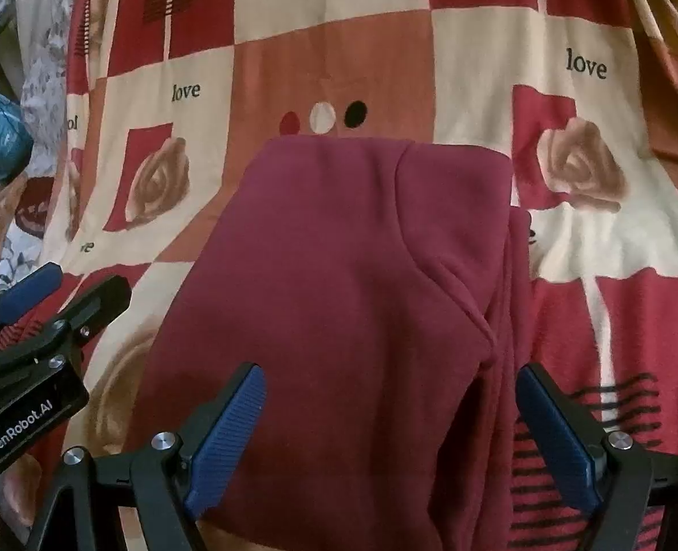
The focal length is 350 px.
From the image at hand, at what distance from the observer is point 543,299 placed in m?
0.188

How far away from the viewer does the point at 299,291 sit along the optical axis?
17.0cm

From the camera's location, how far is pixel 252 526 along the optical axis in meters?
0.106

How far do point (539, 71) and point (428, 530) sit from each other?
394 millimetres

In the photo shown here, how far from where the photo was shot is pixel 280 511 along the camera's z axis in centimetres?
10.6

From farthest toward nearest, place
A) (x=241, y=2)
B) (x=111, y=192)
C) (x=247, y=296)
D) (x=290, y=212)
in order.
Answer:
(x=111, y=192) → (x=241, y=2) → (x=290, y=212) → (x=247, y=296)

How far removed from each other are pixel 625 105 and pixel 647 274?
23.9cm

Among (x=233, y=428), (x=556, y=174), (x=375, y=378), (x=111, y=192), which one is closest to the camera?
(x=233, y=428)

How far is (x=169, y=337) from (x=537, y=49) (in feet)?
1.344

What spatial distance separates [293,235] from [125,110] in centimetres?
44.8

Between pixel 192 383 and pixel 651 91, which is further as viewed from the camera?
pixel 651 91

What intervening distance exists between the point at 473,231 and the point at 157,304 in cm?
25.1

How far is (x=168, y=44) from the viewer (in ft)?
1.281

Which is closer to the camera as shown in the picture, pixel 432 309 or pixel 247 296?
pixel 432 309

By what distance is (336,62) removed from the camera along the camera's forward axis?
34.6 centimetres

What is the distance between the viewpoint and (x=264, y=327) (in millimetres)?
159

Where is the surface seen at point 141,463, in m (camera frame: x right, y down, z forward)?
(-0.047, 0.043, 0.064)

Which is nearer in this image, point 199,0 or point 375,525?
point 375,525

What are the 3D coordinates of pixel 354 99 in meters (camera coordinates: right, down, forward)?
(0.013, -0.192, 0.354)

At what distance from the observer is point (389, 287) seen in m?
0.153

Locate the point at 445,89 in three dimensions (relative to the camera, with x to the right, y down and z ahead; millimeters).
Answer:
(104, -193, 316)

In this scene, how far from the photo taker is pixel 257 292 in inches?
6.78

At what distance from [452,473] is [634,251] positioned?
0.209 metres
